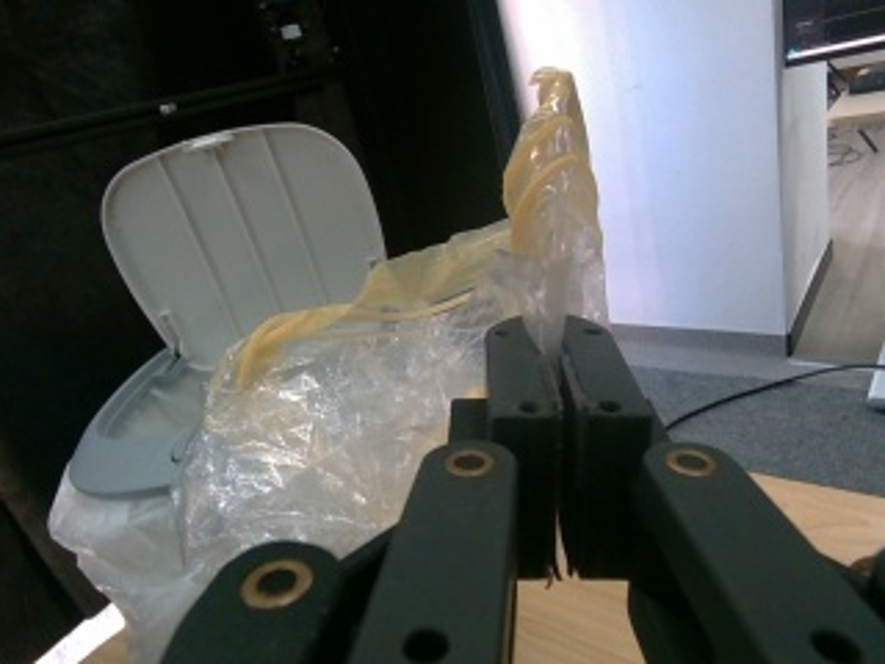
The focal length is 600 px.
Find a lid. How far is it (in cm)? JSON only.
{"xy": [241, 228], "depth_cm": 37.9}
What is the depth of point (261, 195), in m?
0.373
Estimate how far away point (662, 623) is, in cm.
7.1
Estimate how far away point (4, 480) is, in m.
1.054
